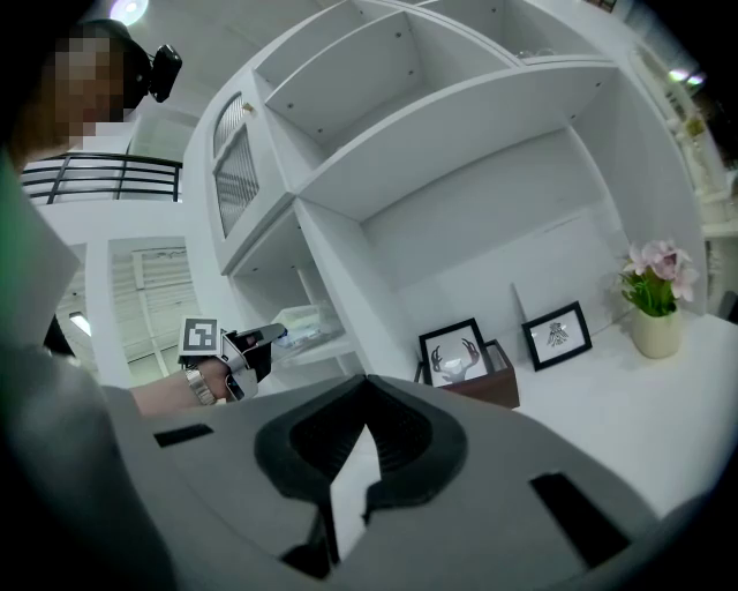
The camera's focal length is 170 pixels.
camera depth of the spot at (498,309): 36.5 centimeters
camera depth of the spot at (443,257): 40.3 centimeters
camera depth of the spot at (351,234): 37.3 centimeters
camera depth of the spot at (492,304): 37.0 centimeters
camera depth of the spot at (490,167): 31.7 centimeters
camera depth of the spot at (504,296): 35.6 centimeters
